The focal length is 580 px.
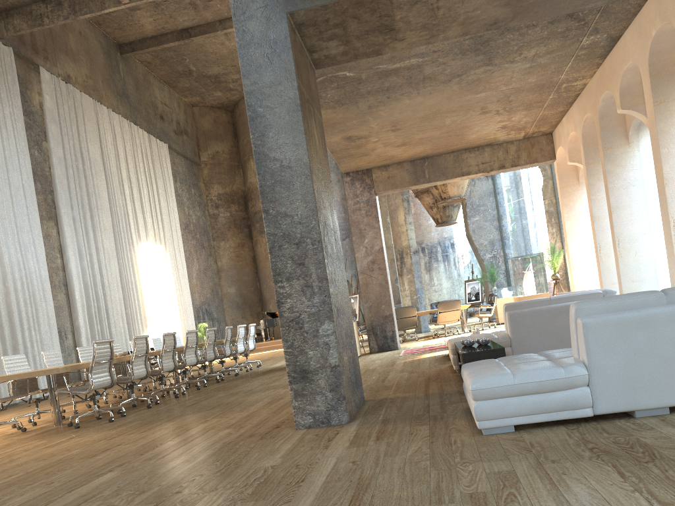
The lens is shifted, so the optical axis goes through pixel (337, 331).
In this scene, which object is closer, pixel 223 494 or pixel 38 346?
pixel 223 494

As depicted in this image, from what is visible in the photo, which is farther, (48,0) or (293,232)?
(48,0)

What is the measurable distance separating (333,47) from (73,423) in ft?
18.3

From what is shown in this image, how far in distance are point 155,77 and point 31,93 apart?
29.5ft

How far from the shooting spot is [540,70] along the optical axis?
8125 mm

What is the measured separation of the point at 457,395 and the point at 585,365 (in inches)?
71.0

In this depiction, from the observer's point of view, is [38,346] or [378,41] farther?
[38,346]

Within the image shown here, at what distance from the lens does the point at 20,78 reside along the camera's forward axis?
1480 centimetres

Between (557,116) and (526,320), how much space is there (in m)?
5.70

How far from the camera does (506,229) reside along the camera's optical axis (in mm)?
25617

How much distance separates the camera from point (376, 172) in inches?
476

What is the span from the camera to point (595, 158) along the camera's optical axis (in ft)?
31.7

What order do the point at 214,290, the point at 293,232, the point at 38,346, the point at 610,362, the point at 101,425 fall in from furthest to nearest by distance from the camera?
the point at 214,290 → the point at 38,346 → the point at 101,425 → the point at 293,232 → the point at 610,362

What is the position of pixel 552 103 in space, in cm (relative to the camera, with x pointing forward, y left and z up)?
(968, -359, 380)

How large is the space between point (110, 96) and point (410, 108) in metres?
14.3

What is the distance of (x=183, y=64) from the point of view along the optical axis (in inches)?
891

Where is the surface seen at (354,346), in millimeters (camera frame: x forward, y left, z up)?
(5512, -160, -148)

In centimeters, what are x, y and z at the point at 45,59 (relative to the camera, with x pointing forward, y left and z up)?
(1600, 806, 751)

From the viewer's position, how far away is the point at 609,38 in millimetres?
7383

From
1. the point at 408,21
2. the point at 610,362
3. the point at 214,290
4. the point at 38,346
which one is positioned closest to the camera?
the point at 610,362

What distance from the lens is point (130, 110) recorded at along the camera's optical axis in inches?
809

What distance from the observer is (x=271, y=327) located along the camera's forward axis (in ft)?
84.7

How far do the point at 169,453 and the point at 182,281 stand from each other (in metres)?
18.7
